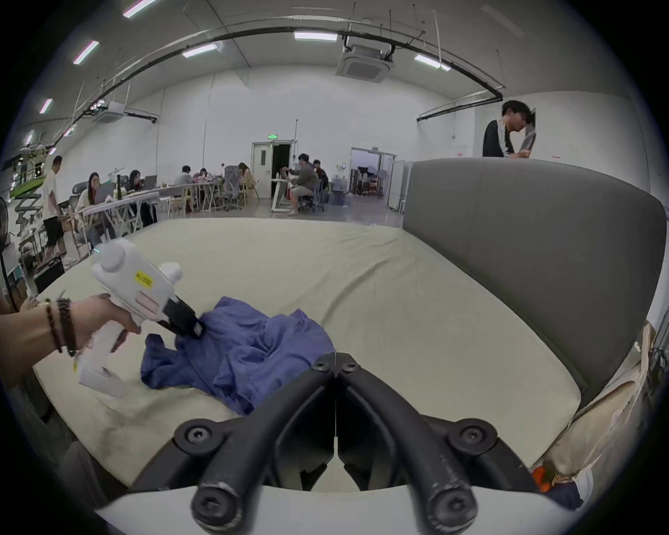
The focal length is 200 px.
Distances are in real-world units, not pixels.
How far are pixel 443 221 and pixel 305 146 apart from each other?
658.2 centimetres

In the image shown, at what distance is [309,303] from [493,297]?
24.74 inches

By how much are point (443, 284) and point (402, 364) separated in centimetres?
41.4

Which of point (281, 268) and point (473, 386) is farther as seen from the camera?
point (281, 268)

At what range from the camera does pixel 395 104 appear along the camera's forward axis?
17.873 feet

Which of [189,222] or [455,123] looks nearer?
[189,222]

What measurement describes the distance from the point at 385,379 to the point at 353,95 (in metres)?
8.01

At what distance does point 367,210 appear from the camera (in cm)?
589.8

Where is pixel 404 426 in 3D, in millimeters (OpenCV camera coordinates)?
(38, 85, 80)

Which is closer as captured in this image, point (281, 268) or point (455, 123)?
point (281, 268)

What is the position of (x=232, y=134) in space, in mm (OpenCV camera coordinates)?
(-3573, -4658, 5328)

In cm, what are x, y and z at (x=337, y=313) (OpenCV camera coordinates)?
(0.6, 10.5, 44.6)

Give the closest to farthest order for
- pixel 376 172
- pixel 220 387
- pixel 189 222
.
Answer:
pixel 220 387, pixel 189 222, pixel 376 172

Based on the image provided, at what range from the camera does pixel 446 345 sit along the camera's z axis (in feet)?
1.18

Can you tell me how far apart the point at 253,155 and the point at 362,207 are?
4274 millimetres

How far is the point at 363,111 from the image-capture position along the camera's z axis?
555.2 centimetres

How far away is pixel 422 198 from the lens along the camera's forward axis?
110.0 centimetres

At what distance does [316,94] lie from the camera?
16.764 feet

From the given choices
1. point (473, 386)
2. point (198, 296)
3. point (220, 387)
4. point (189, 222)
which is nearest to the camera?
point (220, 387)

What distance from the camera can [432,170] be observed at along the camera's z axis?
957 millimetres

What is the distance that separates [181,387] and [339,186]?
6.65 metres

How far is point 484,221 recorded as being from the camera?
1.995ft

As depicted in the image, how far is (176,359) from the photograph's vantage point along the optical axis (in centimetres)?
24.5
